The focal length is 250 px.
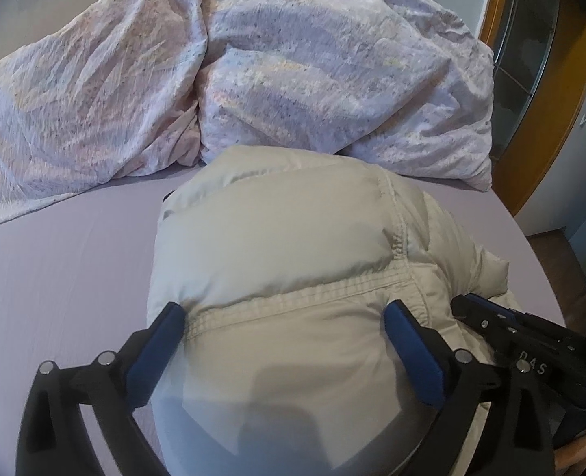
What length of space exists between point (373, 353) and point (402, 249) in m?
0.052

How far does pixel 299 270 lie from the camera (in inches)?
4.12

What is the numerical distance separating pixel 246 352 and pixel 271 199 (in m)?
0.071

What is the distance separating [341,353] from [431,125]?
336 mm

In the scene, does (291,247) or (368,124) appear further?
(368,124)

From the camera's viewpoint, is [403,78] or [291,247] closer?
[291,247]

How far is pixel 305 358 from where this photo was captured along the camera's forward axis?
0.302 feet

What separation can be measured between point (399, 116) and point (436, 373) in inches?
13.13

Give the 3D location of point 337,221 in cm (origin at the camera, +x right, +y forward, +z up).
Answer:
(2.0, 11.2, 0.7)

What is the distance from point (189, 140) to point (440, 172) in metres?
0.384

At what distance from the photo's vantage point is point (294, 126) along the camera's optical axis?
31.9cm

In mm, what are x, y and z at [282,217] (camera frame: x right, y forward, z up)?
(-5, 113, 9)

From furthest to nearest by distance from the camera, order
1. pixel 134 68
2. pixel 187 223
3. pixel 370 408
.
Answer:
1. pixel 134 68
2. pixel 187 223
3. pixel 370 408

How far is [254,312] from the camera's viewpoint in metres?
0.101

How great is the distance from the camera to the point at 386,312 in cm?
10.5

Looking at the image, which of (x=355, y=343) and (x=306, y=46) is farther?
(x=306, y=46)

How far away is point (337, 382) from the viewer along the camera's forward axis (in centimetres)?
8.9

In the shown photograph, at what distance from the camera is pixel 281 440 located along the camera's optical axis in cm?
7.5

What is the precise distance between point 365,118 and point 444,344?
0.973 feet

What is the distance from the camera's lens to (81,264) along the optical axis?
0.172m

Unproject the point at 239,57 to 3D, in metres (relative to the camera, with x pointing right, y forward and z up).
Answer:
(-0.071, 0.269, 0.249)

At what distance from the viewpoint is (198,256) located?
110 mm

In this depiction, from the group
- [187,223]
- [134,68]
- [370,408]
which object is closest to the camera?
[370,408]
